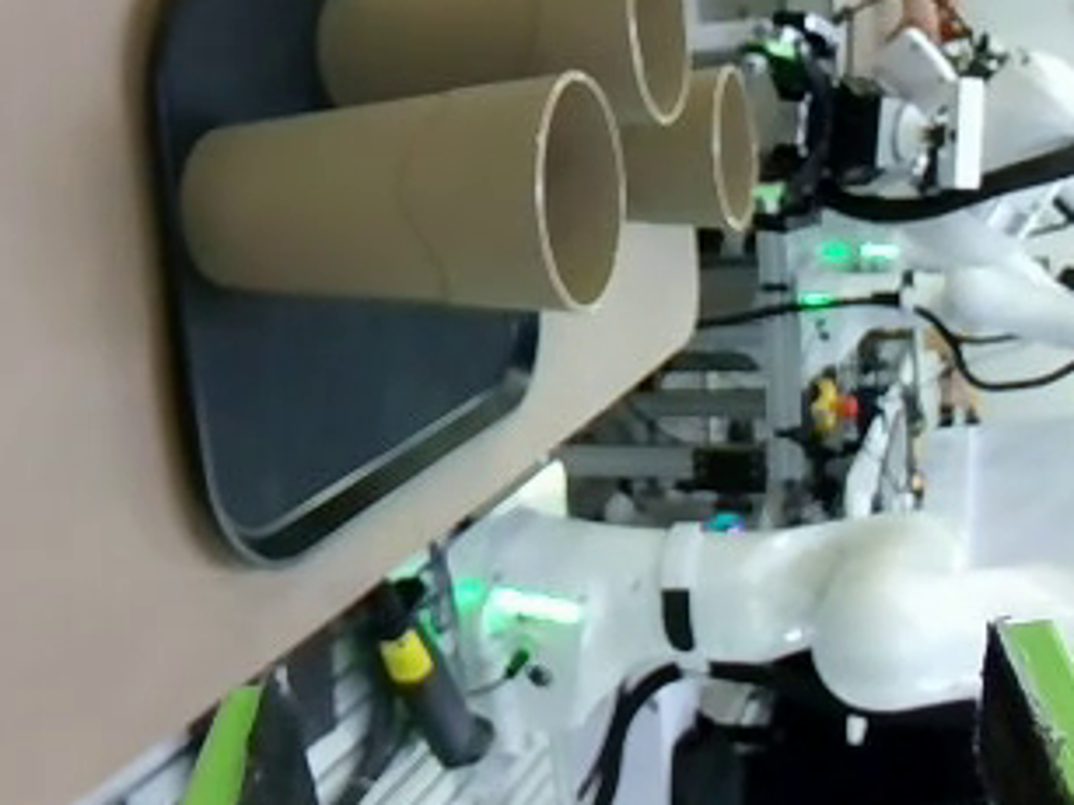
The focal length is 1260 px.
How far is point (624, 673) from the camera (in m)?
1.074
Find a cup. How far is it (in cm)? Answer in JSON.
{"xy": [596, 8], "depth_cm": 51.7}
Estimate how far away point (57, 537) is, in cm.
41.9
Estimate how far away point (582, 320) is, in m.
0.892
